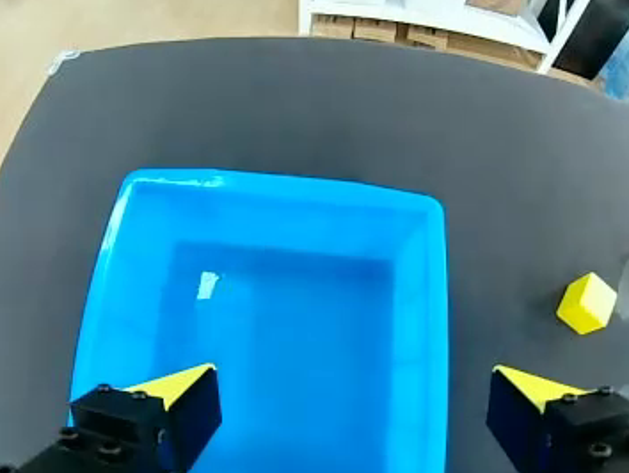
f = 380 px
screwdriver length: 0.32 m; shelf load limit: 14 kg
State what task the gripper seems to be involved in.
The gripper seems to be being used to pick up a small block and place it in a bin.
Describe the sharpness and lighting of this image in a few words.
Slightly soft, with bright, even lighting
Camera distance of the point at [96, 25]?
around 1458 mm
Report the depth value at the lone yellow cube at [585, 303].
around 207 mm
How far is the point at [617, 132] located from the lone yellow cube at [585, 303]?
around 255 mm
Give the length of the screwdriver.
The screwdriver is 0.32 m long.
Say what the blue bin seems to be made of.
Smooth, glossy plastic
